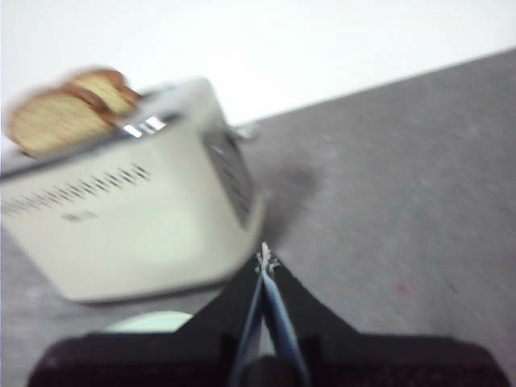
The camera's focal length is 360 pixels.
With col = 1 - int(2 * x / width), which index would the toaster get, column 1 or column 0? -> Column 1
When laying out callouts, which side of the toaster, left or right, is farther from the gripper? -> Left
